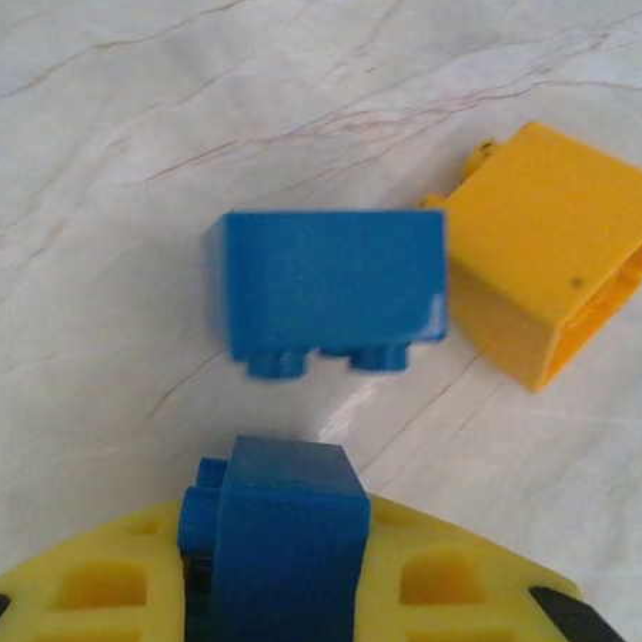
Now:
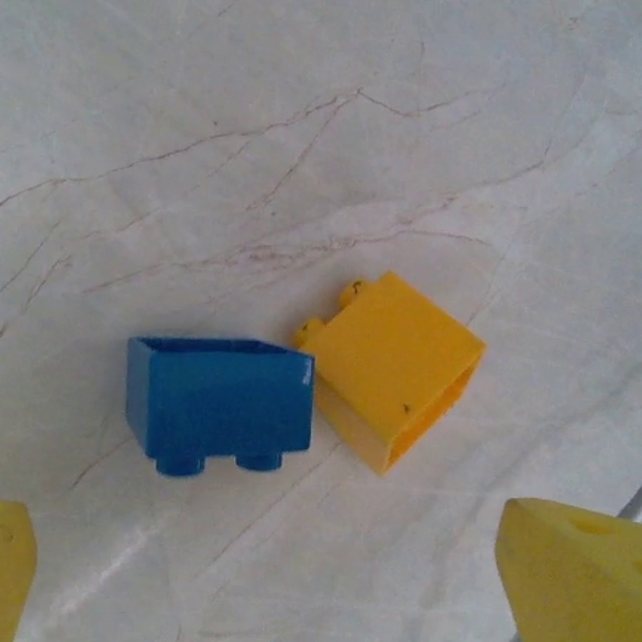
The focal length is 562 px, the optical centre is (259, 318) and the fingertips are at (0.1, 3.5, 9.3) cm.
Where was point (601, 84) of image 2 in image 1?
out of view
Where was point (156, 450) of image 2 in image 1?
[242, 341]
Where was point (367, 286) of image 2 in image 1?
[500, 146]
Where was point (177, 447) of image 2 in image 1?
[269, 335]
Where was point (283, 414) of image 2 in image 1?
[407, 288]
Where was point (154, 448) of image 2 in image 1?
[240, 339]
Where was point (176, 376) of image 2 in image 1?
[263, 239]
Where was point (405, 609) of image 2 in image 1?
[574, 570]
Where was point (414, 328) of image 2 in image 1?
[574, 181]
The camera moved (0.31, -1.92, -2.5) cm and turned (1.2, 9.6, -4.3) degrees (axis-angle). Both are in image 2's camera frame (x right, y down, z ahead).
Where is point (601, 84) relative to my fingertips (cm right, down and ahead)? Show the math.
Match in image 1: out of view, so can't triangulate
Depth ~ 17.0 cm
Right of the camera ~ 10.5 cm
Down from the camera ~ -7.2 cm
Offset = (right, down, depth) - fingertips = (10.5, -7.2, 17.0) - (0.1, 3.5, 9.3) = (10.4, -10.7, 7.7) cm
Is that point where the fingertips would close? no
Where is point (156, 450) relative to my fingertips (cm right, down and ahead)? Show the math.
Match in image 1: (242, 341)
Lens distortion: small
Without the rotation = (242, 341) rotated by (-1.2, -9.6, 4.3) degrees = (144, 348)
Shift in y = 348 - 450 = -102 px
Pixels from centre = 348 - 318 = 30 px
Depth = (focal length * move down - pixels from centre * move ahead) / shift = (562 * (-1.92) - 30 * (-2.5)) / (-102) = (-1079.04 - (-75)) / (-102) = -1004.04 / (-102) = 9.8 cm
Right of the camera = (x - centre x) * depth / focal length = (156 - 259) * 9.8 / 562 = -1.8 cm
Down from the camera = (y - centre y) * depth / focal length = (450 - 318) * 9.8 / 562 = 2.3 cm
Offset = (right, down, depth) - fingertips = (-1.8, 2.3, 9.8) - (0.1, 3.5, 9.3) = (-1.9, -1.2, 0.5) cm
Is that point where the fingertips would close? maybe
